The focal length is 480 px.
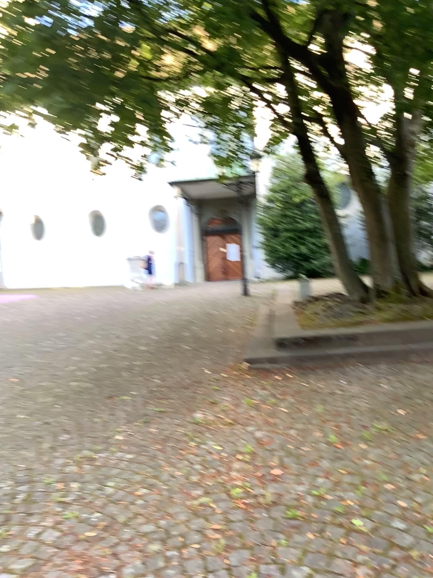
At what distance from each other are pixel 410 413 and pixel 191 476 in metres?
1.71

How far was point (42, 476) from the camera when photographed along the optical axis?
2.96m

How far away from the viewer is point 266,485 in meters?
2.62

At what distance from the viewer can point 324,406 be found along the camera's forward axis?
380cm

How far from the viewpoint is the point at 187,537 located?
85.8 inches

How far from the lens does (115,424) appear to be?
12.3 ft

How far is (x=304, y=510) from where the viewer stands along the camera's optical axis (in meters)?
2.34

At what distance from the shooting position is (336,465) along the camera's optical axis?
278 cm

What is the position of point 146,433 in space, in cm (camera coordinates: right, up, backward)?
(-51, -111, -353)

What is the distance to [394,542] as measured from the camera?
2.02 meters

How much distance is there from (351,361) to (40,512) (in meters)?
3.39

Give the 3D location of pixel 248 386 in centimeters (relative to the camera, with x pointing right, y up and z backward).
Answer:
(31, -99, -458)

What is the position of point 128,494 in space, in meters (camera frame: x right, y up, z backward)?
(-0.48, -1.17, -2.65)

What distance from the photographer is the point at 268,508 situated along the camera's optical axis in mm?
2393
